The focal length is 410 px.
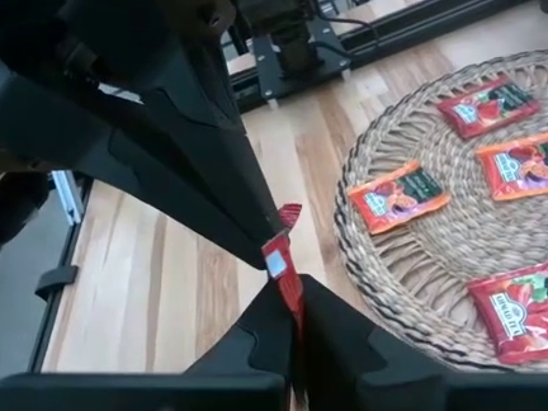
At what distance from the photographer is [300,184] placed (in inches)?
18.38

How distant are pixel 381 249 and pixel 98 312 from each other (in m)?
0.31

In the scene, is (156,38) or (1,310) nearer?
(156,38)

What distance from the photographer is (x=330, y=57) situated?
1.863ft

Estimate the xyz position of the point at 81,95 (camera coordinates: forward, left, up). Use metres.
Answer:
(0.104, 0.049, 0.028)

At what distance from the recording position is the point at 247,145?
117 mm

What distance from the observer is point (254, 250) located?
0.11 meters

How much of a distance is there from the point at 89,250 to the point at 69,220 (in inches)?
3.34

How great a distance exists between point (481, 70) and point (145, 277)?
1.452ft

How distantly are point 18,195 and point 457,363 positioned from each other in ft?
0.94

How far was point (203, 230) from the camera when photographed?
106 mm

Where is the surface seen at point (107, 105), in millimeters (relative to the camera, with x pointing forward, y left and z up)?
(109, 45, 27)

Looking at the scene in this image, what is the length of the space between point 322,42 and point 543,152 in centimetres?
32.1

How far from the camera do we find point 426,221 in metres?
0.37

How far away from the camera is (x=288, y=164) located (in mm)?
495

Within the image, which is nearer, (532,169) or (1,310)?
(532,169)

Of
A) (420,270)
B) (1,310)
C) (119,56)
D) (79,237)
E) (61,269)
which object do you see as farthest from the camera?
(1,310)

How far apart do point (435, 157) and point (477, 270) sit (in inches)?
5.18

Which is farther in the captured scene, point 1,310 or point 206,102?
point 1,310

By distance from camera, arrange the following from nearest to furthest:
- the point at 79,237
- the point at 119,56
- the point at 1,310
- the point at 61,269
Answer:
1. the point at 119,56
2. the point at 61,269
3. the point at 79,237
4. the point at 1,310

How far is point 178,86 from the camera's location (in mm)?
98

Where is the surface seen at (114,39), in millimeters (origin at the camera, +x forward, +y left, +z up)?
(93, 36, 37)

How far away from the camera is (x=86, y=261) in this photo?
0.51 metres
